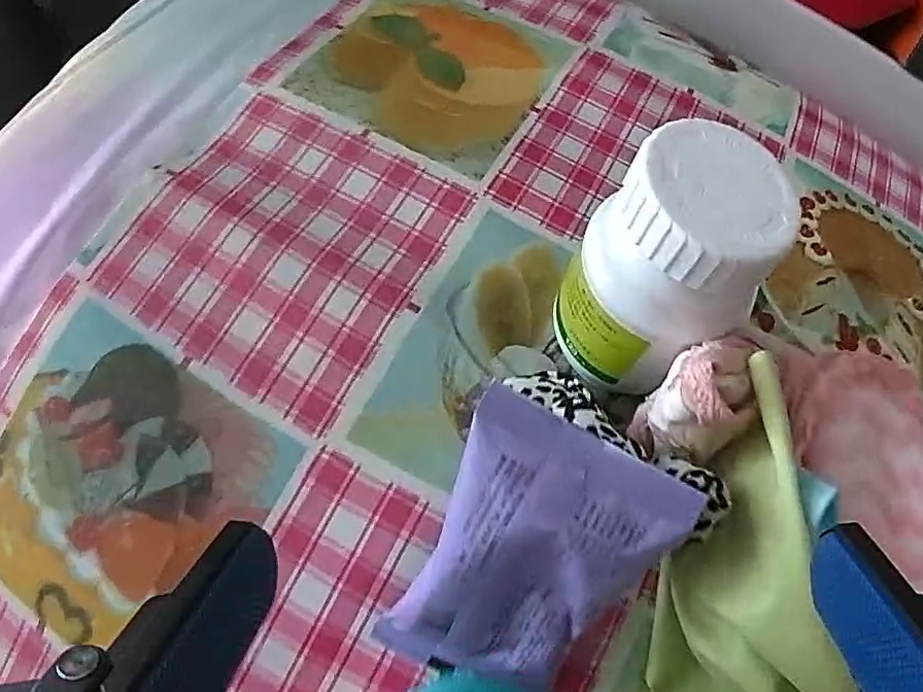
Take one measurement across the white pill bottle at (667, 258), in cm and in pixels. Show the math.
True size ≈ 5.6 cm
Opposite edges: (592, 214), (751, 308)
Apparent size = √((751 − 592)² + (308 − 214)²) = 185 px
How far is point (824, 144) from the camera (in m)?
0.328
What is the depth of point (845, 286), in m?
0.290
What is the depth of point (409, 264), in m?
0.250
